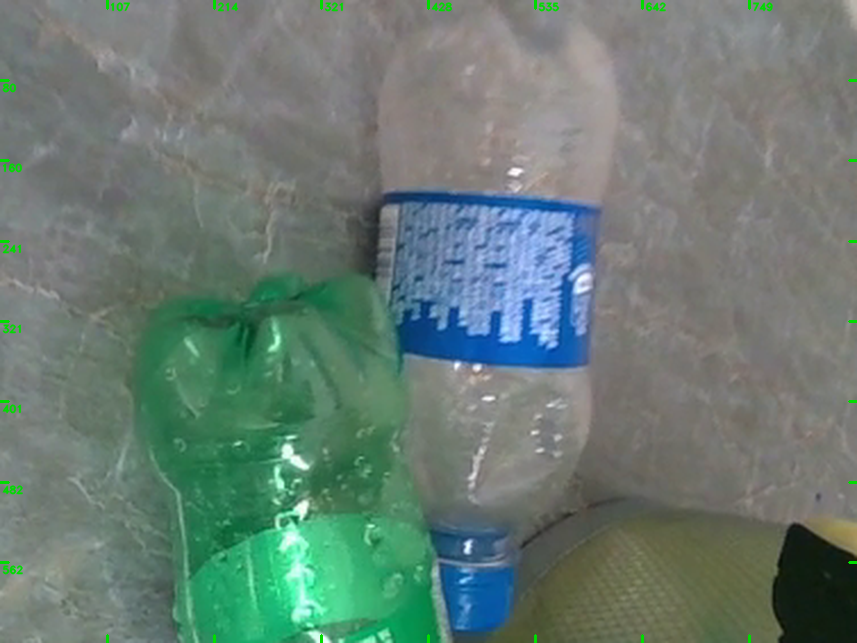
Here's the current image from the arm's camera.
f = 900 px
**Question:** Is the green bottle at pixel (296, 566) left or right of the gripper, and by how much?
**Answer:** 0.009 meters to the left, roughly.

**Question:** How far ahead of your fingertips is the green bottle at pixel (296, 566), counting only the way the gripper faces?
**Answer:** The green bottle at pixel (296, 566) is 0.064 meters ahead.

